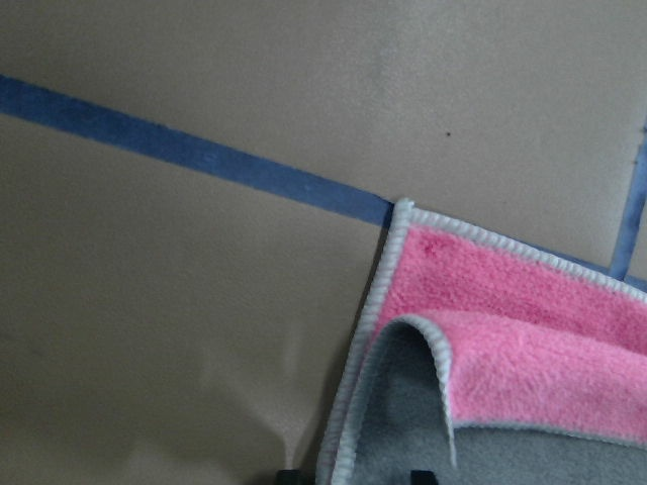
Ranking the surface at x=277, y=335 and the surface at x=438, y=337 by distance from the camera, which comes out farther? Reply in plain English.

Farther: the surface at x=277, y=335

What is the distance between the camera and the surface at x=472, y=454, in inches? Reply in plain English.

About 6.7 inches from the camera.

Tell me whether the surface at x=537, y=408 is closer to the camera than the surface at x=605, y=449.

yes

From the camera's point of view, is the surface at x=128, y=303 more than 3 inches away?

yes

Could you tell me how far apart the surface at x=537, y=408 and the surface at x=438, y=337 really are, in inches? Reply in plain English.

Straight line: 2.3 inches.

Estimate the true distance between the surface at x=605, y=449 and the surface at x=277, y=335. Report lengths in inches. Reply in plain English.

Approximately 5.6 inches.

Let me know the depth of the surface at x=438, y=389. Report lengths in inches. Reply in plain English.

Somewhere near 6.5 inches.

